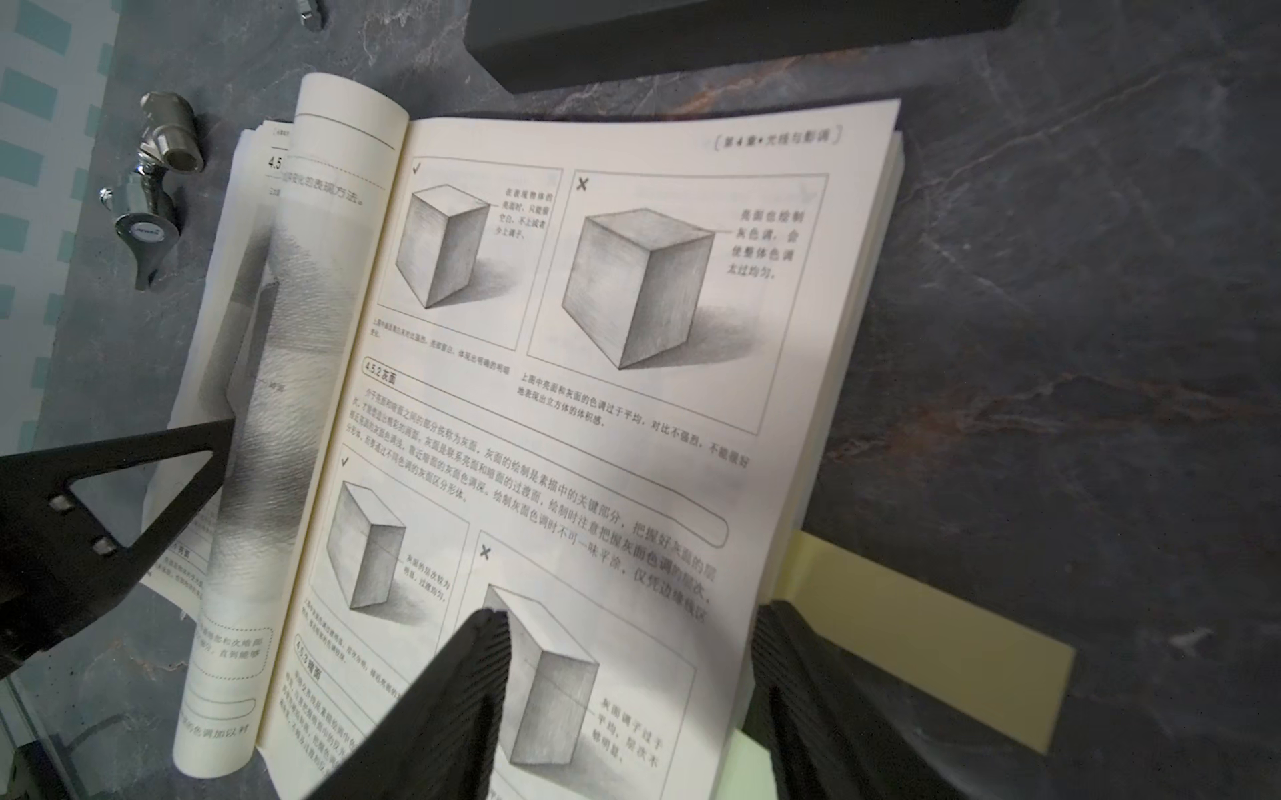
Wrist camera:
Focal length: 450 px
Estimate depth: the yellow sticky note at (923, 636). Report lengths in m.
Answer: Around 0.104 m
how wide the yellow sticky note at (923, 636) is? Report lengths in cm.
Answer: Around 2.2 cm
